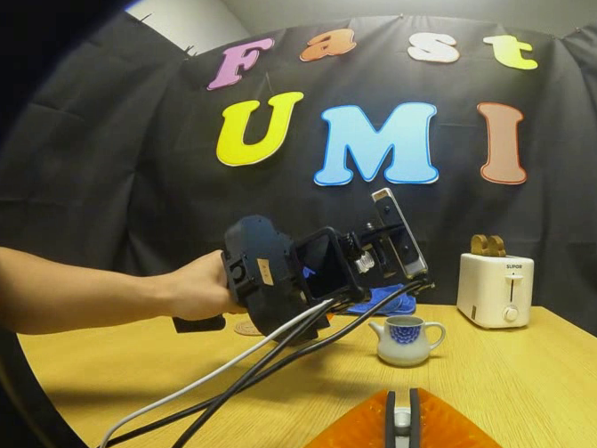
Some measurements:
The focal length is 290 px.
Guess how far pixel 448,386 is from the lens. 25.5cm
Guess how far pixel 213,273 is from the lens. 25.8cm
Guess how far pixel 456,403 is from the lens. 21.7cm
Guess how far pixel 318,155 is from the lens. 84.5cm
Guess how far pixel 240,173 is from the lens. 92.8cm
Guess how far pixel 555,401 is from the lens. 15.5cm
